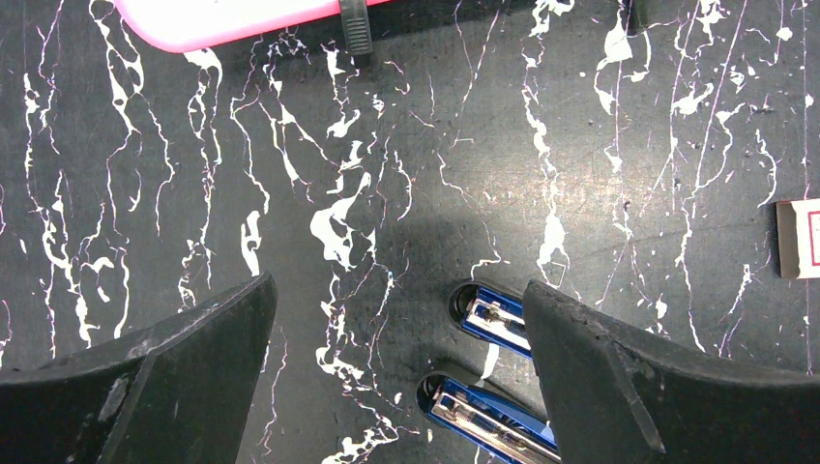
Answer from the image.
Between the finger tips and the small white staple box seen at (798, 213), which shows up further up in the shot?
The small white staple box seen at (798, 213).

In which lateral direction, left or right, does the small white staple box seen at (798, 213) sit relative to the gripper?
Right.

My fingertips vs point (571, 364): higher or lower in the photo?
Higher.

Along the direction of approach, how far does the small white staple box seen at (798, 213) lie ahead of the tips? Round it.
6 centimetres.

